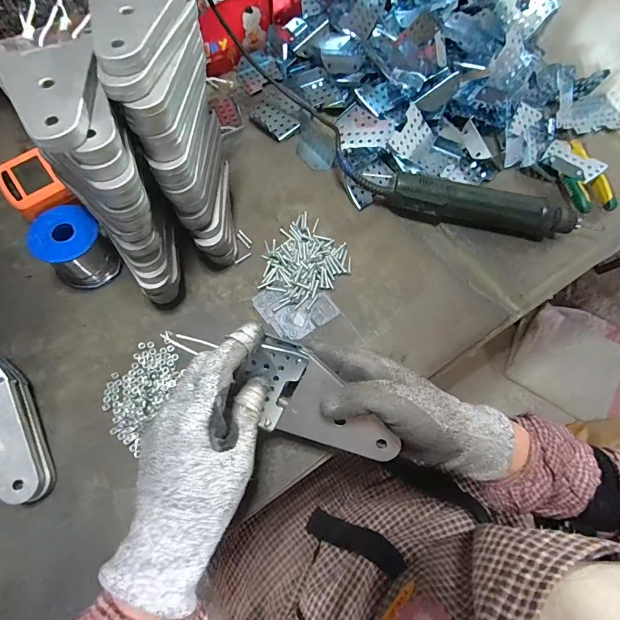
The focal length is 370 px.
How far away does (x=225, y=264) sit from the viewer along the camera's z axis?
41.3cm

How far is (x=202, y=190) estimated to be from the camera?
1.077 feet

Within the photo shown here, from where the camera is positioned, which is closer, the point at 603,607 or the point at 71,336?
the point at 603,607

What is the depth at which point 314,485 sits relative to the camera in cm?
56.1

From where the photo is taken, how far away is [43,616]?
0.964 feet

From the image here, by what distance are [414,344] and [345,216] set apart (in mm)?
173

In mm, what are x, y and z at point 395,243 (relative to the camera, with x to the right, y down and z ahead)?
(100, -78, 435)

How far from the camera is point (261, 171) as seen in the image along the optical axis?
470mm

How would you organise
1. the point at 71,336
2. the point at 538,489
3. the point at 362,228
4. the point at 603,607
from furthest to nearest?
the point at 362,228
the point at 71,336
the point at 538,489
the point at 603,607

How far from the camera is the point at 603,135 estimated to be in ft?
1.688

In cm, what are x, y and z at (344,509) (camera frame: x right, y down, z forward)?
(4.5, 26.5, 49.5)

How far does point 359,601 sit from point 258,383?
0.970 feet

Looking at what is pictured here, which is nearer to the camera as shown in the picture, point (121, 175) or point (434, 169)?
point (121, 175)

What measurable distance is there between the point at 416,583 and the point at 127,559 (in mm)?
229

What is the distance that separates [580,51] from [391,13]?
27.6 centimetres

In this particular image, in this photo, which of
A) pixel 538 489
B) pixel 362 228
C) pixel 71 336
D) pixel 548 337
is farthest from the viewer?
pixel 548 337

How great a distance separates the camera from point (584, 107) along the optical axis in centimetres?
52.2

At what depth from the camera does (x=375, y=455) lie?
292mm

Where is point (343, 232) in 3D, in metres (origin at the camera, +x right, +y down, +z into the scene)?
(0.039, -0.091, 0.439)

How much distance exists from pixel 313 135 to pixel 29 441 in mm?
438

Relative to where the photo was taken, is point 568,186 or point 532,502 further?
point 568,186

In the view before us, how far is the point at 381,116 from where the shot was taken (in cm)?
47.4

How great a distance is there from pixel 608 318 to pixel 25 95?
1.524 meters
